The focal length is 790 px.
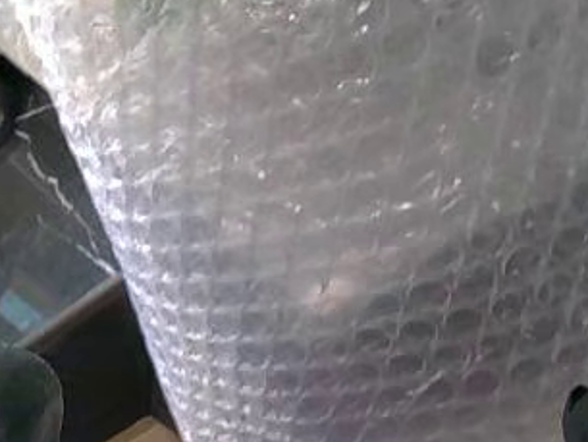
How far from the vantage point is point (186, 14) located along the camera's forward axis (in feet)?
0.453

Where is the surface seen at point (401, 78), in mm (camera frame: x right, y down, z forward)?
(19, -25, 138)

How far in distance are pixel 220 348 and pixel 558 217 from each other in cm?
7.8

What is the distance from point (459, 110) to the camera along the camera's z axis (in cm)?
14.0

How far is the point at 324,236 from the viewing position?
0.153 metres

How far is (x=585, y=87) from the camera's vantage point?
0.462ft

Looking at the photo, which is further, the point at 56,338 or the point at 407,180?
the point at 56,338

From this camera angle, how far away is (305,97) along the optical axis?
14.2cm

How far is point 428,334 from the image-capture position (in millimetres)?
158

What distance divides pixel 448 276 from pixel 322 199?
0.028 metres

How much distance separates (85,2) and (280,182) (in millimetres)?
48

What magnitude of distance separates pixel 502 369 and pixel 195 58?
86 millimetres

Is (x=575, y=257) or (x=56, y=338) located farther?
(x=56, y=338)

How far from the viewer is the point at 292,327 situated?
6.45 inches

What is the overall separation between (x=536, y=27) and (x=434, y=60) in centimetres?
1.8

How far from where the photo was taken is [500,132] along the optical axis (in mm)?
141

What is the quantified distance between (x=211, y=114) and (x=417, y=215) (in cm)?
4.3

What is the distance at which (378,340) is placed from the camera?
6.31 inches

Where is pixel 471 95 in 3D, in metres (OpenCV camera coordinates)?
(0.031, -0.022, 0.139)

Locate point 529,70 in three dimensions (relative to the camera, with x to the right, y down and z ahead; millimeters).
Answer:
(41, -26, 139)

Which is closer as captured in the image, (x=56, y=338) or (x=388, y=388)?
(x=388, y=388)
